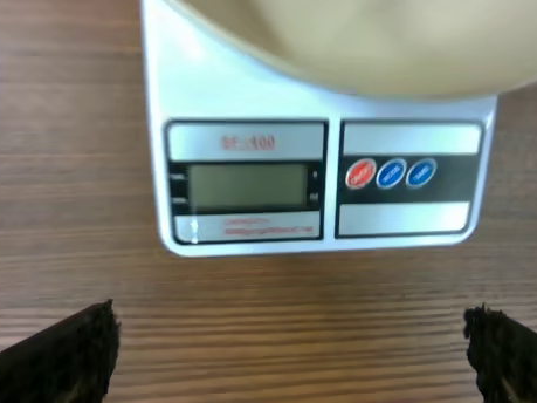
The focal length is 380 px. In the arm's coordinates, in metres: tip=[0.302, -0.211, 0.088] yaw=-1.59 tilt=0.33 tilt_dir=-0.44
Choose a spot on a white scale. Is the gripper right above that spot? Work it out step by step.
White scale: pixel (276, 182)
Going straight down, the gripper lands at: (274, 240)
Offset right in the picture ≈ 0.001 m
Offset up in the picture ≈ 0.028 m
Picture right, in the arm's axes = (cos(yaw), sin(yaw)) = (cos(-1.59), sin(-1.59)) = (-0.019, -1.000)
Picture up, in the arm's axes = (-sin(yaw), cos(yaw)) = (1.000, -0.019)
Move = offset right × picture right + offset up × picture up = 0.001 × (-0.019, -1.000) + 0.028 × (1.000, -0.019) = (0.028, -0.002) m
New position = tip + move = (0.302, -0.211) + (0.028, -0.002) = (0.330, -0.213) m
Distance to move = √(0.028² + (-0.002)²) = 0.028 m
Lined up (within 0.02 m)? 0.028 ≥ 0.02, so no
